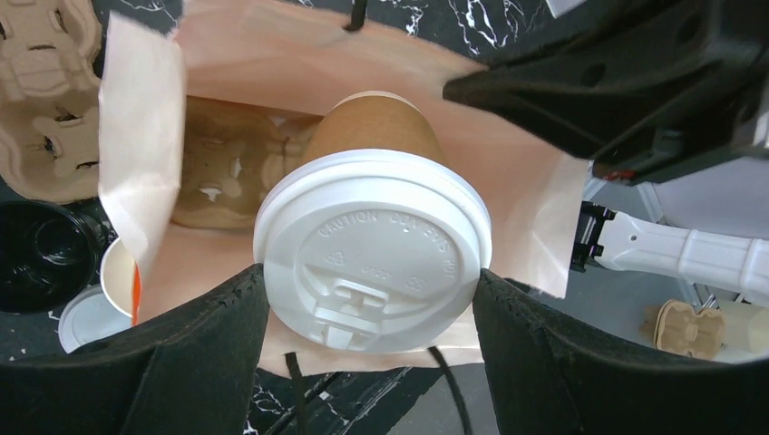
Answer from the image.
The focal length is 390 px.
Not the length, the width: how wide is the takeout coffee?
About 3.2 inches.
The takeout coffee — depth?
About 5.1 inches.
